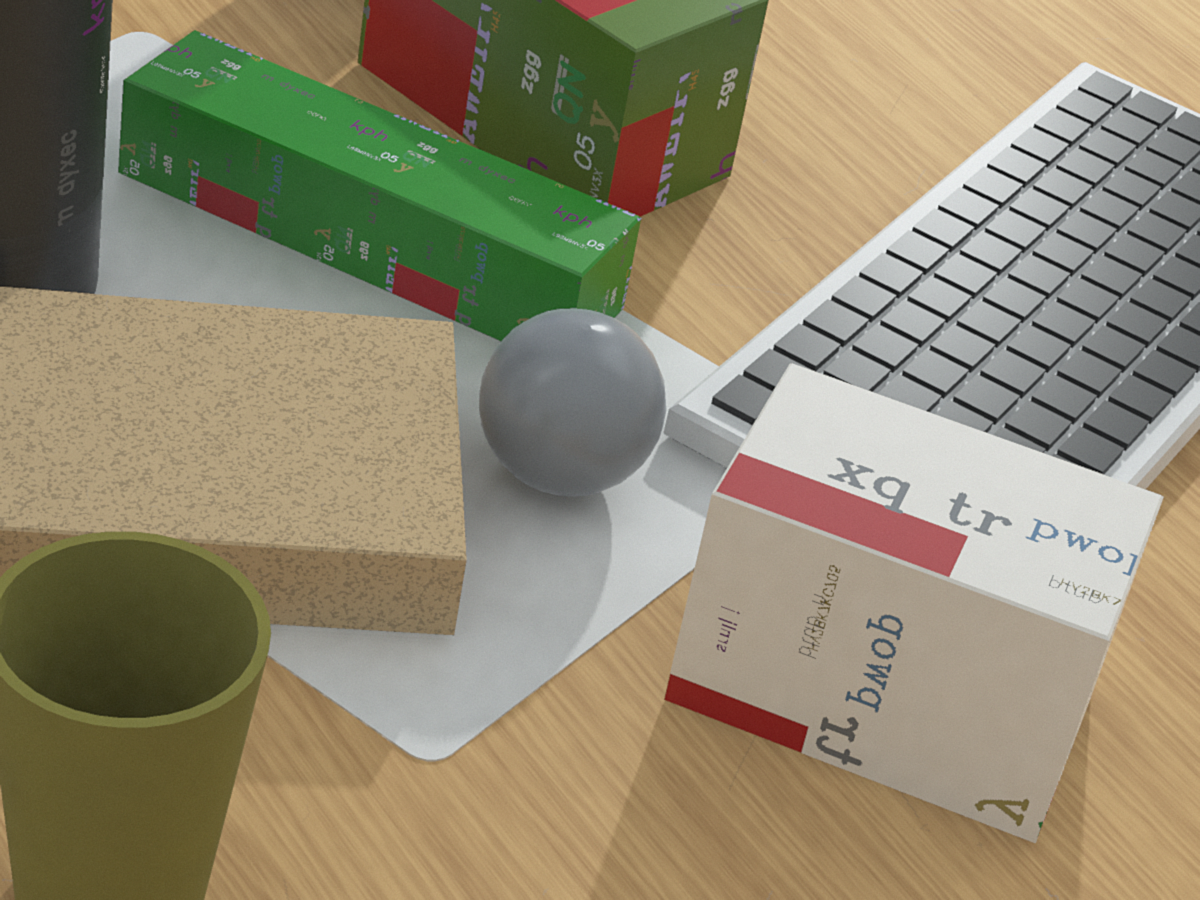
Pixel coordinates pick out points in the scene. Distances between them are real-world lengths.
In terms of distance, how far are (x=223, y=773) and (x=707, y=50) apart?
38.6 centimetres

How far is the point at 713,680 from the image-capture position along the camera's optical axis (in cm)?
79.0

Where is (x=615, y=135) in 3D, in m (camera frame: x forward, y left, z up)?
(0.953, -0.005, 0.106)

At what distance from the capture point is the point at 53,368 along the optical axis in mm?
826

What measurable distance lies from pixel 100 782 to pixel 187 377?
212mm

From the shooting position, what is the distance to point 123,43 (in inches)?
40.35

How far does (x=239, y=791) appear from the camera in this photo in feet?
2.461

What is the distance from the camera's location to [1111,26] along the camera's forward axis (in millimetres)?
1150

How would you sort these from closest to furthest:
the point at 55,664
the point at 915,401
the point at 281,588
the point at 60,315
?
the point at 55,664
the point at 281,588
the point at 60,315
the point at 915,401

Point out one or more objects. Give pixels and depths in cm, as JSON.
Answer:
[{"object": "ball", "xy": [572, 402], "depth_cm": 82.6}]

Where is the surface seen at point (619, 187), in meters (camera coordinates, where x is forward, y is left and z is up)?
(0.969, -0.007, 0.090)

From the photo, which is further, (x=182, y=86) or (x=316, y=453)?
(x=182, y=86)

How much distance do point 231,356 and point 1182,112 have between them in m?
0.417

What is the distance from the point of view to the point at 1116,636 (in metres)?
0.854

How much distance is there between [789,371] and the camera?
2.625 feet

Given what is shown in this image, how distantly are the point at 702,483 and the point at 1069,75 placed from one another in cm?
29.6

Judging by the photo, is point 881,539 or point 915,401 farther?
point 915,401

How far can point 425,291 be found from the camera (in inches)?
36.35
